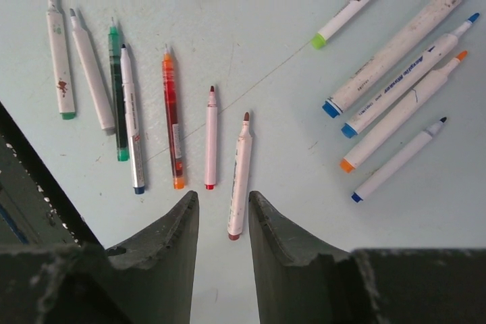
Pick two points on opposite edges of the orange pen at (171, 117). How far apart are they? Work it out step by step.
True size ≈ 12.3 cm
Edge pixels: (165, 45), (178, 188)
Size in the image = sqrt((178 - 165)^2 + (188 - 45)^2) = 144 px
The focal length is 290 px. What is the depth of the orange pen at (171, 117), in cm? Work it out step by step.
Depth = focal length * true size / size in the image = 290 * 12.3 / 144 = 24.8 cm
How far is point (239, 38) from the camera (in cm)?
23.0
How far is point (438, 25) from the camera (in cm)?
19.8
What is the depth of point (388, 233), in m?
0.24
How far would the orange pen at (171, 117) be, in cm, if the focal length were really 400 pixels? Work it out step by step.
Depth = focal length * true size / size in the image = 400 * 12.3 / 144 = 34.2 cm
